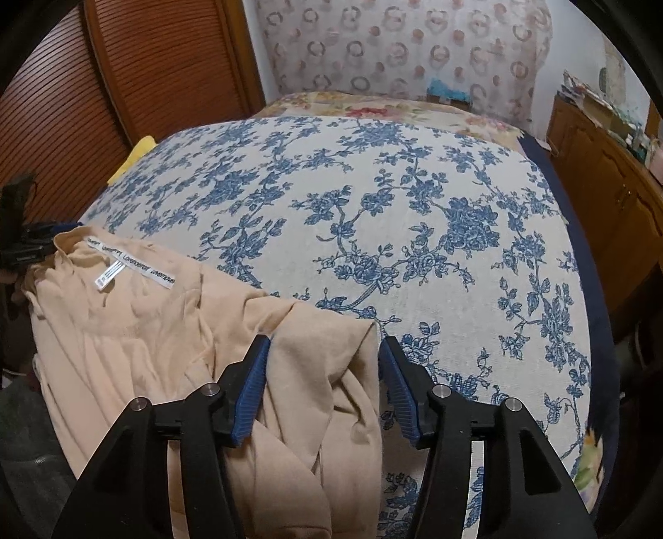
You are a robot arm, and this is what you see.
How distant is the surface at (x=228, y=257) from the surface at (x=262, y=159) (centimetres)? Roughly is fine.
approx. 15 centimetres
So how far away from us is the surface at (x=313, y=218) in this picture (centimetres)? Roughly is fine.
approx. 19 centimetres
Depth of the surface at (x=281, y=174) from the viewer (centimetres)? Roughly is fine.
approx. 24 centimetres
what is distance of the surface at (x=286, y=340) to the camera
Report lengths in centimetres. Roughly is fine.
approx. 11 centimetres
Looking at this photo, what's the depth of the surface at (x=262, y=159) (centimetres)? Roughly is fine.
approx. 27 centimetres
For this image, determine the depth of the surface at (x=486, y=169). Report lengths in centimetres. Roughly is fine.
approx. 21 centimetres
